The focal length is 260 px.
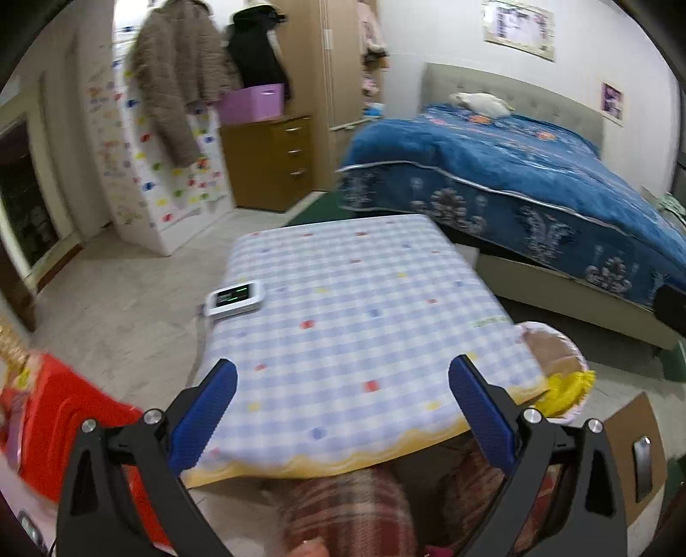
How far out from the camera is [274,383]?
0.301 meters

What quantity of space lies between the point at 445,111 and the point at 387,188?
167.4cm

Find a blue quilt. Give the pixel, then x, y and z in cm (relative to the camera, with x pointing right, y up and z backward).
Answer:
(515,171), at (45.7, 31.2, -53.9)

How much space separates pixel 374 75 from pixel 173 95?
1925 mm

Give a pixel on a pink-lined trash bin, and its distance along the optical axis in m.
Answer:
(553, 356), 0.509 m

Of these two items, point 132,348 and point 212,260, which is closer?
point 132,348

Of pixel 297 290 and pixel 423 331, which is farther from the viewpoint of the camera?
pixel 297 290

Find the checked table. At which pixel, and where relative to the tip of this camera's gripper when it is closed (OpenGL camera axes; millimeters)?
(356, 309), offset (21, 6, -259)

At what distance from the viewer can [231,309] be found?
14.87 inches

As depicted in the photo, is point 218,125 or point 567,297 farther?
point 218,125

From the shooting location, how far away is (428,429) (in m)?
0.251

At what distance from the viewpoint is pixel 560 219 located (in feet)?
1.680

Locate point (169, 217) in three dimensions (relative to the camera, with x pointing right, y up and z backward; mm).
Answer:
(-993, 416, -1248)

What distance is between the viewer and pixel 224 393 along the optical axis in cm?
9.6

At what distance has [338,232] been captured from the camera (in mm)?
557

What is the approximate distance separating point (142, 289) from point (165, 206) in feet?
1.567

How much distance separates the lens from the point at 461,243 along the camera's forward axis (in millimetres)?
736

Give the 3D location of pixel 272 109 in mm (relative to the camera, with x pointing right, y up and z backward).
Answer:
(-421, 1076, -1277)

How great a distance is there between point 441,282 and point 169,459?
0.438 meters

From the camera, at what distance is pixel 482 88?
5.243 ft
